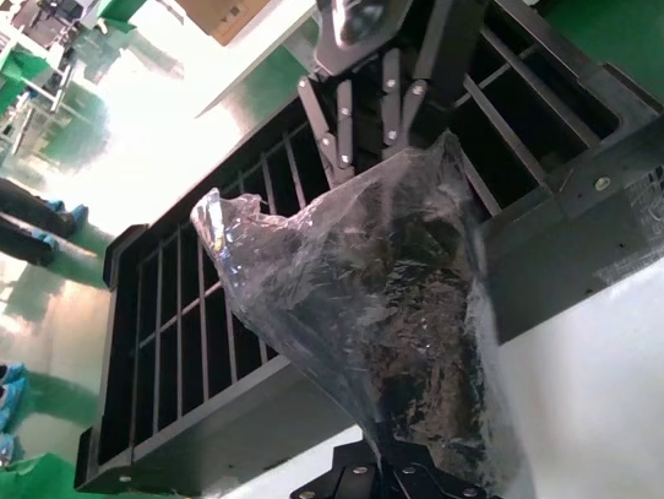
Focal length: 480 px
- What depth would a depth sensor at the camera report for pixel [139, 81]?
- Approximately 4.28 m
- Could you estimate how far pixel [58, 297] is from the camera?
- Approximately 3.08 m
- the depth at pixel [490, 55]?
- Approximately 0.44 m
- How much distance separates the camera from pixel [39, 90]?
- Approximately 5.97 m
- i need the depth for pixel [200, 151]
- Approximately 2.80 m
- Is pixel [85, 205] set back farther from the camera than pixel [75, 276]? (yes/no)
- Yes
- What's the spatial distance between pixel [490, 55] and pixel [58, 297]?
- Approximately 3.29 m
